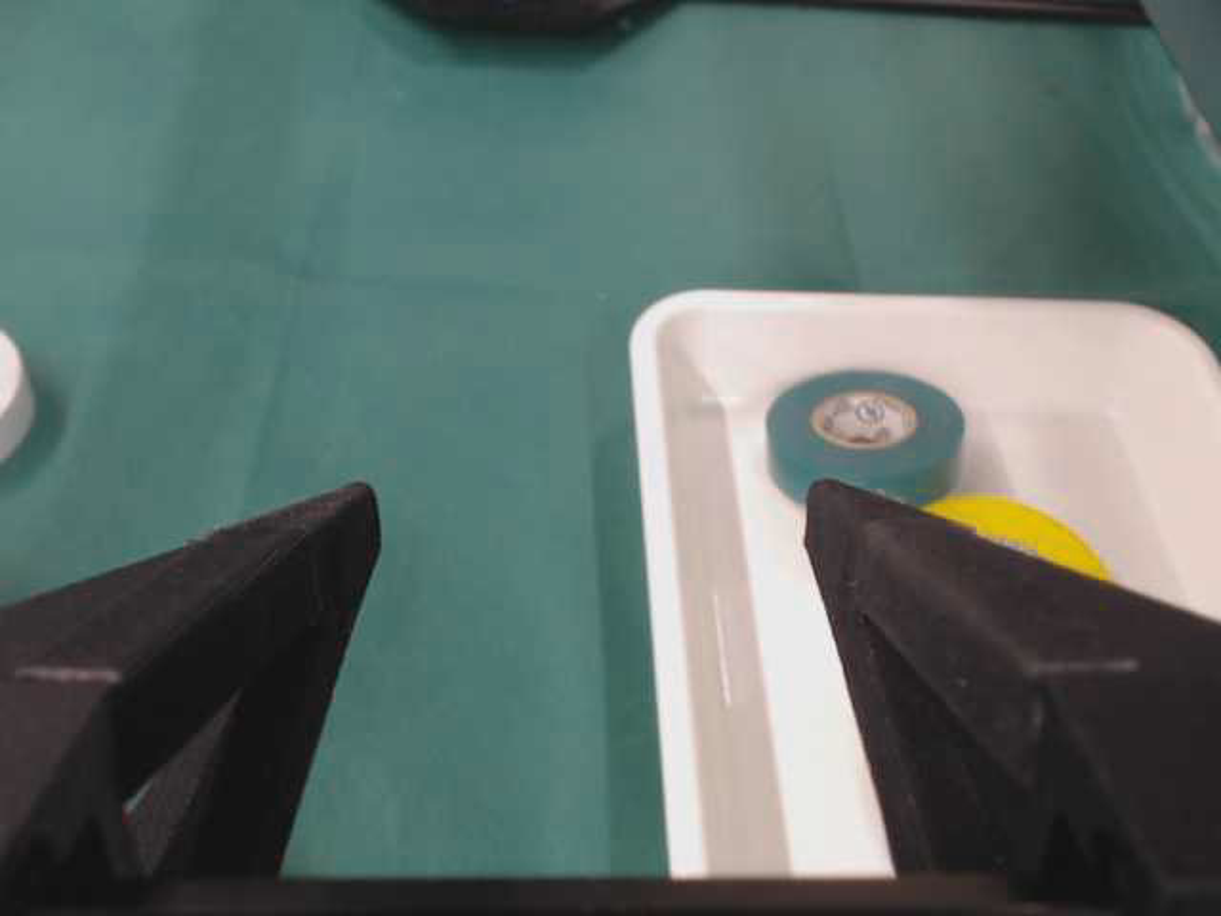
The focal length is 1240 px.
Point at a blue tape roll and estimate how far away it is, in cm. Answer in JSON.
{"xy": [870, 430], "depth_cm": 44.2}
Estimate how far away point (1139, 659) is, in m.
0.09
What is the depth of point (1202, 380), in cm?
44.9
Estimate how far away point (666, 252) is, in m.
0.54
